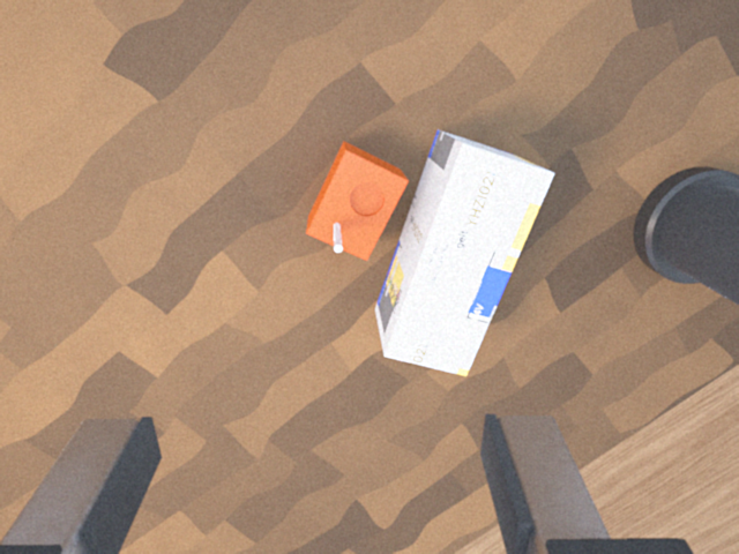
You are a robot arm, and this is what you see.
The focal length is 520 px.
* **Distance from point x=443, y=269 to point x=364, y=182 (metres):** 0.077
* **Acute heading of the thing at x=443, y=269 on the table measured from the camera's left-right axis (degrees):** 72
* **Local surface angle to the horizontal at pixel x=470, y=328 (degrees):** 0
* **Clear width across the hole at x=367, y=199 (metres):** 0.023
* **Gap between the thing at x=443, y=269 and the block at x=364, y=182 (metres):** 0.017
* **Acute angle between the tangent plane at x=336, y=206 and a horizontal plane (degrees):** 0
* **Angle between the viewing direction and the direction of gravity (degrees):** 22
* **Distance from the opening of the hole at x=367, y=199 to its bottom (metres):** 0.004
